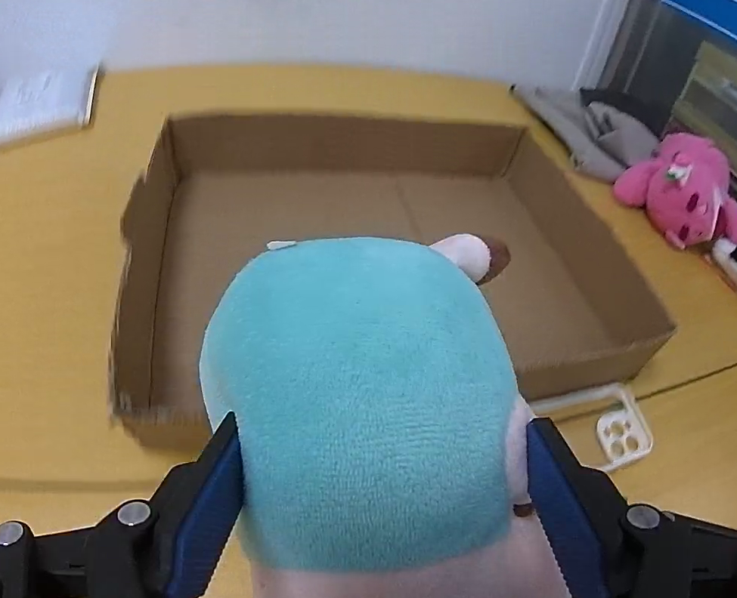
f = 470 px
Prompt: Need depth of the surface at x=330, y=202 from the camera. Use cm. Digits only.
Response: 50

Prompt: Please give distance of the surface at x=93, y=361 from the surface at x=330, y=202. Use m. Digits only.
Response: 0.30

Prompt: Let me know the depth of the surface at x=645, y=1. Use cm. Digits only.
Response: 79

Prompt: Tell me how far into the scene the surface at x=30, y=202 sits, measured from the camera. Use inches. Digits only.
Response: 17

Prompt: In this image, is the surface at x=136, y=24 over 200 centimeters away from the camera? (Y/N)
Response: N.

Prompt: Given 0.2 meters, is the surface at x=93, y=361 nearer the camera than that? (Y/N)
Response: N.

